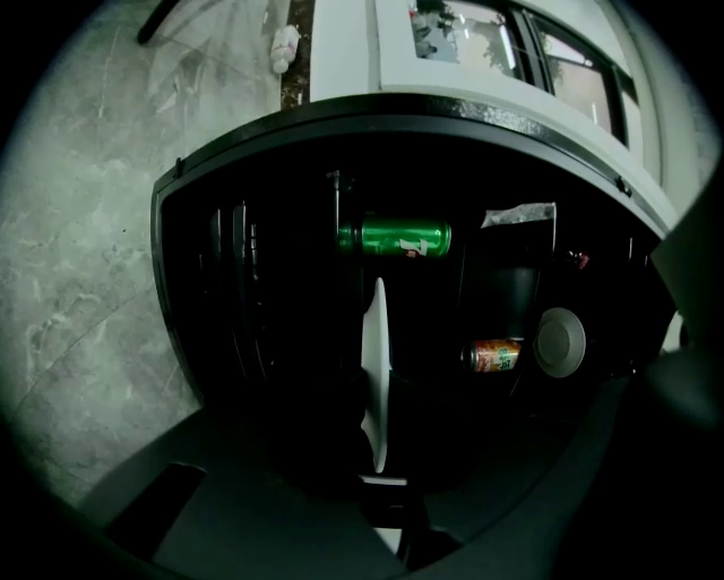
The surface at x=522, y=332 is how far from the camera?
Approximately 13.2 inches

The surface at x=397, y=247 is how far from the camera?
Approximately 7.8 inches

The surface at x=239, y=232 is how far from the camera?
Approximately 6.0 inches

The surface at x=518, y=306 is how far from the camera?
Approximately 12.7 inches

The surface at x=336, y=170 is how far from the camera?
Approximately 4.6 inches

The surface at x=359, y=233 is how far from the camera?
Approximately 7.9 inches

